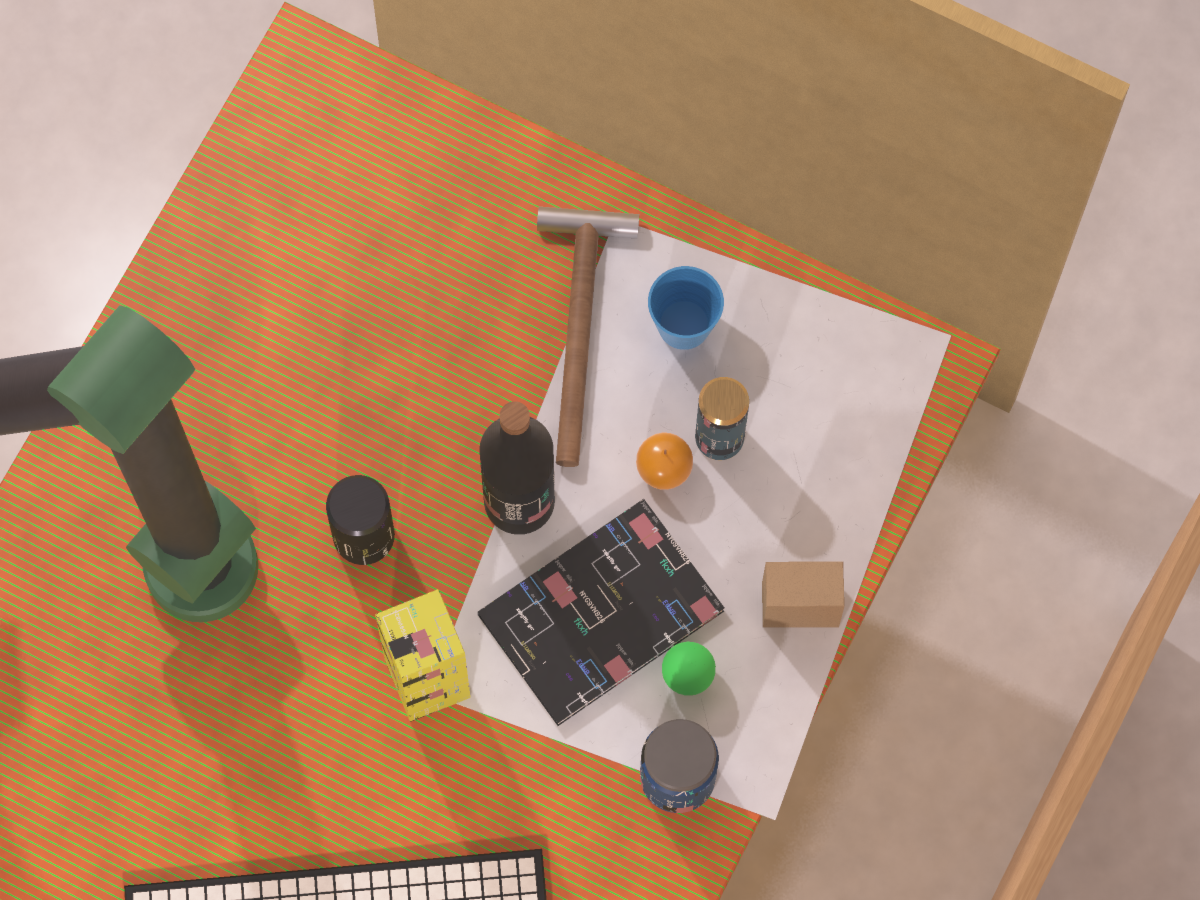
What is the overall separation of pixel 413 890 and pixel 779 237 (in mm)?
1135

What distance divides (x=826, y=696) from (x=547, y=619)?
83.0 centimetres

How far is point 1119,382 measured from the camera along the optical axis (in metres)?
4.836

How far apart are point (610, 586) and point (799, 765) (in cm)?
78.8

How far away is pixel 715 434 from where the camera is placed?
3945 mm

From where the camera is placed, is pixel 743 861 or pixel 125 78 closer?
pixel 743 861

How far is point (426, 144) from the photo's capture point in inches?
163.02

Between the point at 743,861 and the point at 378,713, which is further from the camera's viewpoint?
the point at 743,861

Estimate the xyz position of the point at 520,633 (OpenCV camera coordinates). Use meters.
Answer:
(-0.084, 0.194, 3.962)

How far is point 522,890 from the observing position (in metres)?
3.881

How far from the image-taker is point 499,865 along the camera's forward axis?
12.768 feet

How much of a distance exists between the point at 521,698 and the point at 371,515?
25.7 cm

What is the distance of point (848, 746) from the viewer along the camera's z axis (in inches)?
184.80

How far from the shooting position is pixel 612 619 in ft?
13.016

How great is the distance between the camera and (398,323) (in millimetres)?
4080

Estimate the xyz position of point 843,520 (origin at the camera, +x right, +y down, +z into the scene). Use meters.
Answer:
(0.260, 0.075, 4.016)

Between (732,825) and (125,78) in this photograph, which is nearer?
(732,825)
